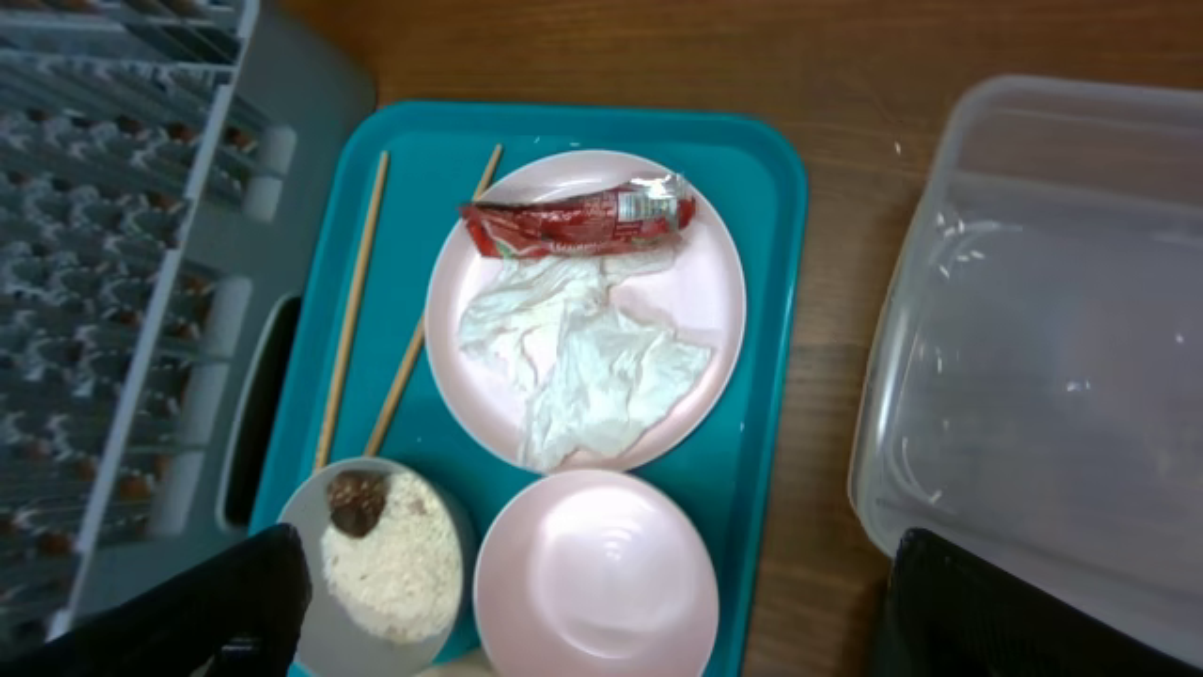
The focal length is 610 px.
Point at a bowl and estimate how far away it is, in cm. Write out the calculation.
Location: (594, 589)
Edge pixels: (476, 573), (713, 573)
Apparent span = 713 - 476 = 237 px
Physical span ≈ 11.6 cm
Distance from the camera = focal length × physical span / apparent span = 610 × 11.6 / 237 = 29.9 cm
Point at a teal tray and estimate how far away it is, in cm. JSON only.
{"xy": [734, 157], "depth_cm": 34.9}
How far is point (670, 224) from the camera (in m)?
0.320
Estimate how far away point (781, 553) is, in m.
0.315
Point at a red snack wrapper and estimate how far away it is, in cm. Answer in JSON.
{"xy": [632, 217], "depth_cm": 32.4}
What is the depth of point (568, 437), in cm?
33.7
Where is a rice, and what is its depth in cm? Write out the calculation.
Location: (395, 570)
Edge pixels: (372, 530), (449, 625)
Apparent span = √((449 - 372)² + (625 - 530)²) = 122 px
Physical span ≈ 7.0 cm
Distance from the camera = focal length × physical span / apparent span = 610 × 7.0 / 122 = 35.0 cm
